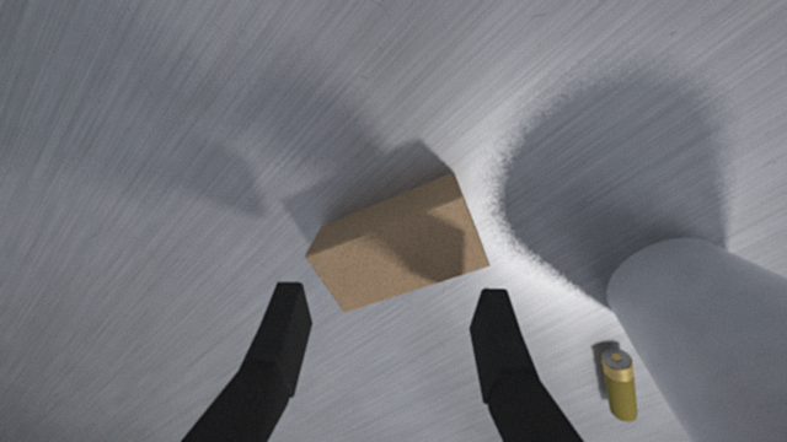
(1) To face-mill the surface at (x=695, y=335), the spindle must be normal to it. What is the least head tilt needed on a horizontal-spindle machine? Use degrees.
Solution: 7
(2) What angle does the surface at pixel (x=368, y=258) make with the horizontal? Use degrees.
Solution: 0
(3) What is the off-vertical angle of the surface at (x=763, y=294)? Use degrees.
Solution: 6
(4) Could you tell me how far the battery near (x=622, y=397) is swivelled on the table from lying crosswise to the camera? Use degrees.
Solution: 68
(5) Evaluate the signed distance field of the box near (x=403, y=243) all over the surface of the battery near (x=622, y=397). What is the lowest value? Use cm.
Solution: 10.9
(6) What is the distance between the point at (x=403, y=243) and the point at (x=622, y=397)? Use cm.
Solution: 16.6
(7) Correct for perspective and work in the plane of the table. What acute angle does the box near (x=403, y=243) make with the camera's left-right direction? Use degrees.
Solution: 25
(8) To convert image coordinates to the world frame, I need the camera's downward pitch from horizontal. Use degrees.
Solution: 62
